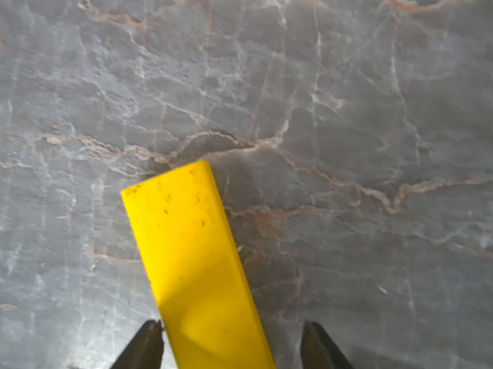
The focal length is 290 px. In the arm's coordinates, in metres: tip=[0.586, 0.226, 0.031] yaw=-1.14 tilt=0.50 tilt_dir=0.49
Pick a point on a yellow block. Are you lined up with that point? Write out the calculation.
Yellow block: pixel (174, 209)
Where the gripper would land: (237, 335)
Error right in the image ≈ -0.020 m
Error up in the image ≈ 0.039 m
Image right, in the arm's axes = (cos(yaw), sin(yaw)) = (cos(-1.14), sin(-1.14)) = (0.418, -0.909)
Image up, in the arm's axes = (-sin(yaw), cos(yaw)) = (0.909, 0.418)
Move = error right · image right + error up · image up = -0.020 · (0.418, -0.909) + 0.039 · (0.909, 0.418) = (0.027, 0.034) m
New position = tip + move = (0.586, 0.226) + (0.027, 0.034) = (0.613, 0.260) m
Length of the move = √(0.027² + 0.034²) = 0.043 m
Lined up (within 0.02 m)? 0.043 ≥ 0.02, so no
